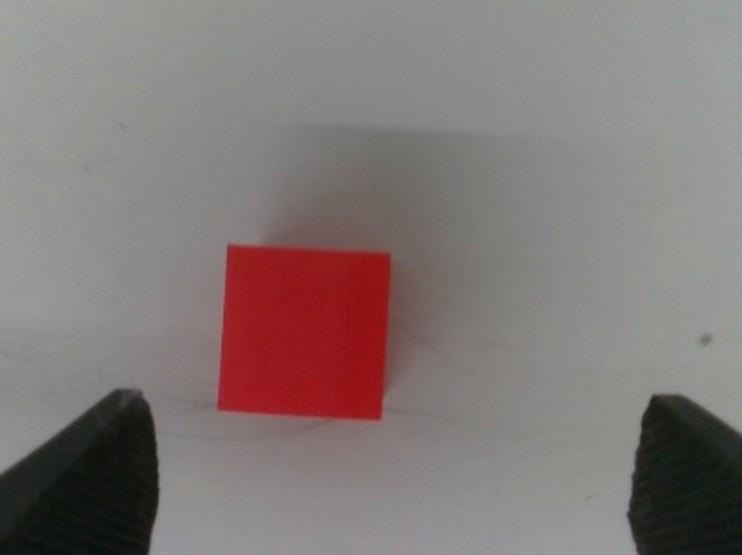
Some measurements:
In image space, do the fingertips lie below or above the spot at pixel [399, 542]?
above
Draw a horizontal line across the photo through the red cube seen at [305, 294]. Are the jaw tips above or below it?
below
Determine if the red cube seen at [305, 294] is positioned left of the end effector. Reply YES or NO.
YES
